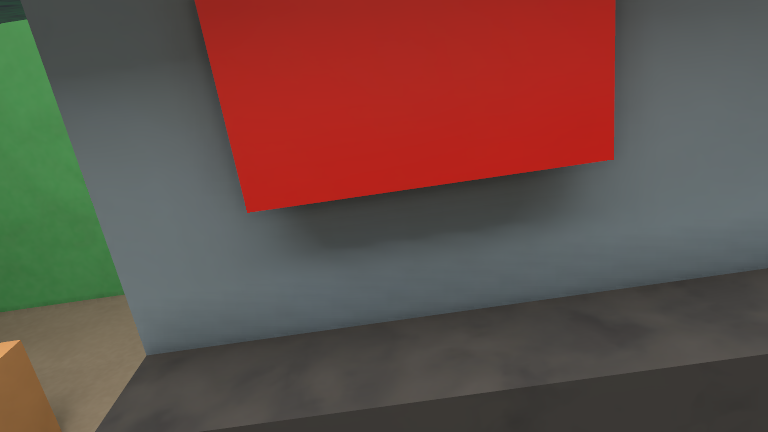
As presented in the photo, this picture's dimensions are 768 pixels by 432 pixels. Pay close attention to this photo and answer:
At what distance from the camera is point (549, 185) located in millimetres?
310

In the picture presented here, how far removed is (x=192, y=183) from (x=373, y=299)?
13.1cm

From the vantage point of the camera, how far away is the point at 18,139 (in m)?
3.654

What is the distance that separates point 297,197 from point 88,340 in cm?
384.4

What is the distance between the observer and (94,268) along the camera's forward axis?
400.7 cm

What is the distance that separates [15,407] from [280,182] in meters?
2.784

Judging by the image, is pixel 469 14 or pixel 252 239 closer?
pixel 469 14

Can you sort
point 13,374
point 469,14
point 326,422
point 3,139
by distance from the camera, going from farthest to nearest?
1. point 3,139
2. point 13,374
3. point 326,422
4. point 469,14

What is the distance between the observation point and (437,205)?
0.312 metres

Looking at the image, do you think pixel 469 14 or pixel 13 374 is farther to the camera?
pixel 13 374

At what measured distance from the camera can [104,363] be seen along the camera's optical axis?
3177mm

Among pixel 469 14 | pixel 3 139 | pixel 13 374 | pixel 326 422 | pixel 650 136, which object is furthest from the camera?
pixel 3 139

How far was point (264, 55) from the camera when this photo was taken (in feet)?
0.794

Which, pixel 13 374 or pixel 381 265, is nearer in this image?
pixel 381 265

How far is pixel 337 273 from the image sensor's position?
1.069ft

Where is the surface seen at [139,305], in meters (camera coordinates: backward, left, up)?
(-0.329, 0.155, -0.057)

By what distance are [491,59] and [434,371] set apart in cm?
16.6

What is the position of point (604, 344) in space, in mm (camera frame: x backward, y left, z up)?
(-285, -121, -71)

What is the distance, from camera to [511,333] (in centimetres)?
30.7

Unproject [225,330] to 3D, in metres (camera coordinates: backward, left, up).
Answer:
(-0.337, 0.103, -0.075)

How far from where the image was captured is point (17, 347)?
241.2 centimetres

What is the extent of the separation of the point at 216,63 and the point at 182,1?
55 millimetres

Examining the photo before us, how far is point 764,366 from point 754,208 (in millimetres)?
105
